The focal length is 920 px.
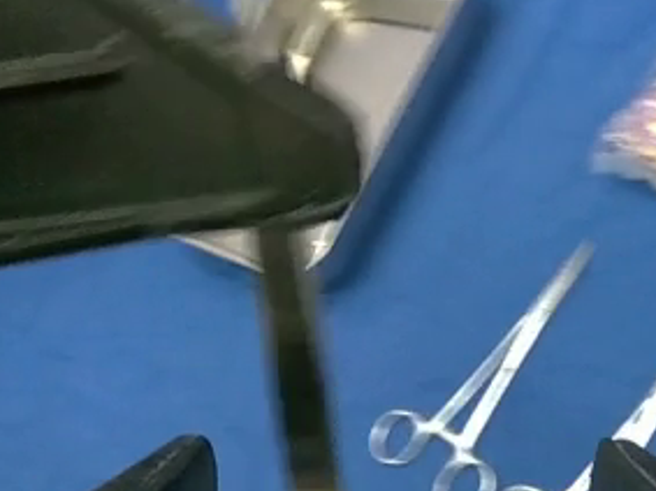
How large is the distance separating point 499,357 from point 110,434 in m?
0.268

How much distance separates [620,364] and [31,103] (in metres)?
0.377

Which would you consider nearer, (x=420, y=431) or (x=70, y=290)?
(x=420, y=431)

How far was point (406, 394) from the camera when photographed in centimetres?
50.1

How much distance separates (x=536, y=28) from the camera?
575 millimetres

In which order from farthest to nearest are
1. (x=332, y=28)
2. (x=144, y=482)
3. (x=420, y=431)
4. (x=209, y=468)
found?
1. (x=332, y=28)
2. (x=420, y=431)
3. (x=209, y=468)
4. (x=144, y=482)

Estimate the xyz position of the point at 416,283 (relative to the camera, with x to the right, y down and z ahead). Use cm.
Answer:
(5.2, 2.3, 53.2)

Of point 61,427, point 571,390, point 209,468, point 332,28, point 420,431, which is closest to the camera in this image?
point 209,468

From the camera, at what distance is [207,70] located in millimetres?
126

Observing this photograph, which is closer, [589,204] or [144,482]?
[144,482]

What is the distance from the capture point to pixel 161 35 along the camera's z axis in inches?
4.94

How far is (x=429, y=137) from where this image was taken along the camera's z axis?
0.577 metres

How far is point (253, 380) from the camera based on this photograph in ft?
1.834

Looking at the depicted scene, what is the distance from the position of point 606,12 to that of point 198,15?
47.8 centimetres

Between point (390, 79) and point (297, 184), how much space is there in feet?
1.642

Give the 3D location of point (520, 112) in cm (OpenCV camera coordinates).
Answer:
(11.6, -8.0, 55.1)

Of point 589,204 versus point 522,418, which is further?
point 589,204

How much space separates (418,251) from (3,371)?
33.2 cm

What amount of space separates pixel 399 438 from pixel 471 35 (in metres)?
0.269

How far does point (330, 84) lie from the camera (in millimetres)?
645

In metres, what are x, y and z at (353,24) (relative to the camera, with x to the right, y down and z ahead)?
(0.019, -0.155, 0.661)

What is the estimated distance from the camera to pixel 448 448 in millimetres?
473

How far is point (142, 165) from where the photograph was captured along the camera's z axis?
130 mm
